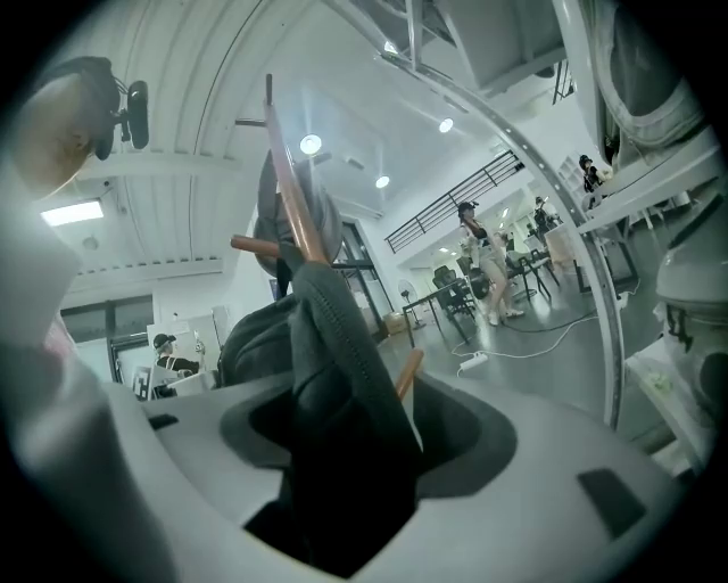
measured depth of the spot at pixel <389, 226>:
637 centimetres.
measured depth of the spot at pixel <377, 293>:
558 centimetres.
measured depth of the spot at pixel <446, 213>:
507 centimetres.
